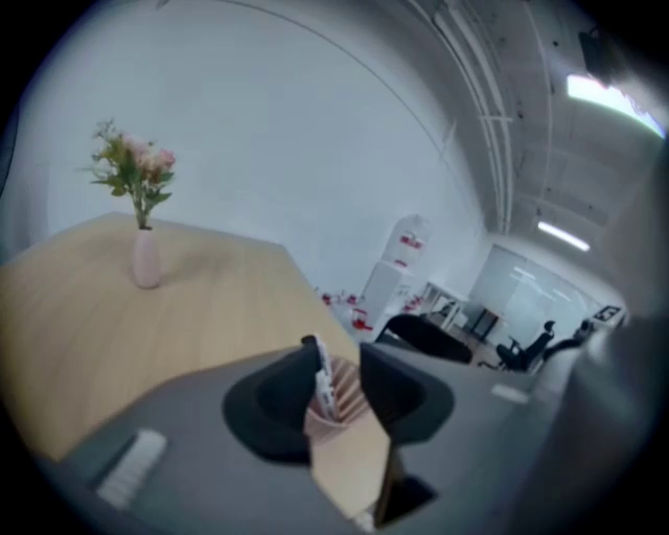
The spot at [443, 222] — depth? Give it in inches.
About 71.1 inches
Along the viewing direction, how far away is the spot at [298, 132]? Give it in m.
About 0.690 meters
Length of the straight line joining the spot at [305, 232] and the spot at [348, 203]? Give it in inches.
About 14.2 inches
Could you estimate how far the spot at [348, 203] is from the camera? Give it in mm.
About 1033 millimeters
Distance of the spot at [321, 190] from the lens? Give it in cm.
About 90.4 centimeters
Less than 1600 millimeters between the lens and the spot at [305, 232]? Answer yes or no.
Yes
